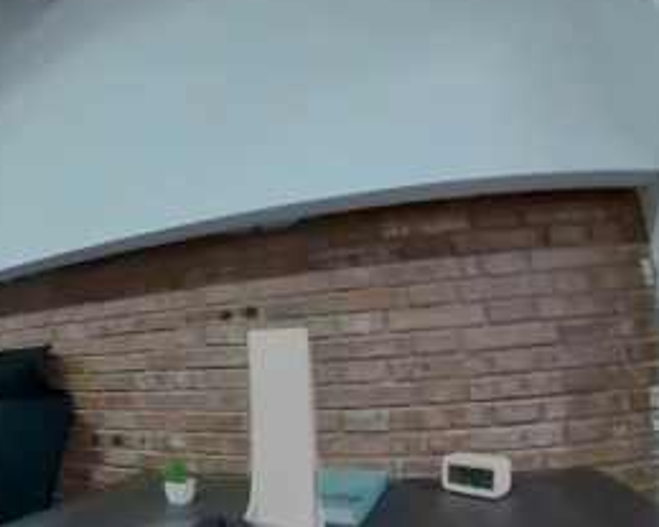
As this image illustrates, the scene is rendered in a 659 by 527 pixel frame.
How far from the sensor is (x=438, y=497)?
73.0 centimetres

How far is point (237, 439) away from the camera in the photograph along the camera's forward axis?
0.910m

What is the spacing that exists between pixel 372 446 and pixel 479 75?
3.121ft

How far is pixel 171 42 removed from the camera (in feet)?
3.702

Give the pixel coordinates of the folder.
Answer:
(281, 426)

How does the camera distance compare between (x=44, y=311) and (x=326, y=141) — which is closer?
(x=326, y=141)

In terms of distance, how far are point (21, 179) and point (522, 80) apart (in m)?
1.570

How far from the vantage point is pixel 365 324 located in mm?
960

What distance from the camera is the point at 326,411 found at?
916 millimetres

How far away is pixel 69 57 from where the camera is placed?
1213 millimetres

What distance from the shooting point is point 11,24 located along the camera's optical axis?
139.9 cm

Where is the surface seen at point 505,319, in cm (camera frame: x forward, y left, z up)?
(93.6, -43.2, -12.6)

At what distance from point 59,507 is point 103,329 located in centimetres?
58.5

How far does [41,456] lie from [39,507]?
152 millimetres

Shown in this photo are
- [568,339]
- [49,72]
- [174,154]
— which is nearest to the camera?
[568,339]

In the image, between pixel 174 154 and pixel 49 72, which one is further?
pixel 49 72

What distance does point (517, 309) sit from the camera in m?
0.938

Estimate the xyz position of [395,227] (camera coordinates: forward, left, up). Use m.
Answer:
(1.012, -0.169, 0.091)
